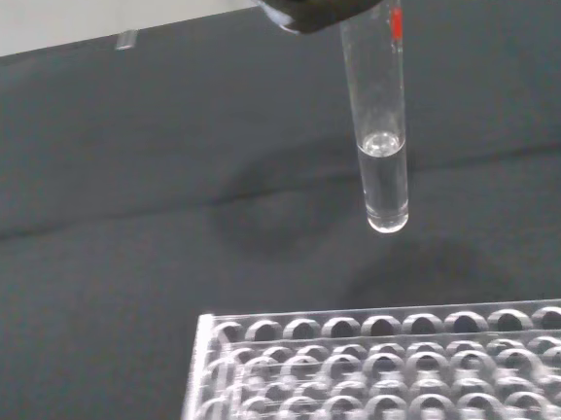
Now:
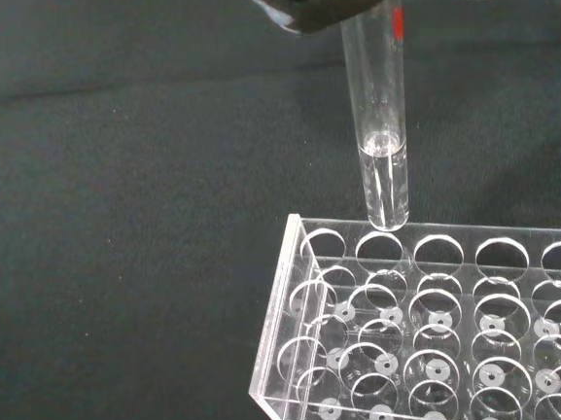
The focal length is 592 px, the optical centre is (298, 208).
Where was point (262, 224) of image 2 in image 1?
[189, 324]
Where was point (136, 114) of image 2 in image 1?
[86, 247]
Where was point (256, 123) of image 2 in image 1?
[181, 246]
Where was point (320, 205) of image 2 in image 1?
[231, 305]
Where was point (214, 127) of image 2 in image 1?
[149, 252]
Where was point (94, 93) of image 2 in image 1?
[51, 233]
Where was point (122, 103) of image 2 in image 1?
[74, 239]
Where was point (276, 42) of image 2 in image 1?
[194, 182]
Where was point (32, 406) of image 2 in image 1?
out of view
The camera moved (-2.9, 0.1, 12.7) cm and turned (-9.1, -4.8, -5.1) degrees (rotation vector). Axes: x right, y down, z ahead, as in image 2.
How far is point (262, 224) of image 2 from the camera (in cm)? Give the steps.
Match in image 1: (189, 324)
Lens distortion: small
Corrected for the turn = (189, 324) rotated by (9.1, 4.8, 5.1) degrees = (236, 220)
Parallax in x = 236 - 262 = -26 px
Pixels from centre = 236 - 298 = -62 px
Depth = (focal length * move right - pixels from centre * move ahead) / parallax = (592 * (-2.9) - (-62) * 12.7) / (-26) = (-1716.8 - (-787.4)) / (-26) = -929.4 / (-26) = 35.7 cm
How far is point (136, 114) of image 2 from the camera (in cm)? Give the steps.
Match in image 1: (86, 247)
Lens distortion: small
Corrected for the turn = (86, 247) rotated by (9.1, 4.8, 5.1) degrees = (141, 137)
Parallax in y = 137 - 114 = 23 px
Pixels from centre = 137 - 208 = -71 px
Depth = (focal length * move down - pixels from centre * move ahead) / parallax = (592 * 0.1 - (-71) * 12.7) / 23 = (59.2 - (-901.7)) / 23 = 960.9 / 23 = 41.8 cm
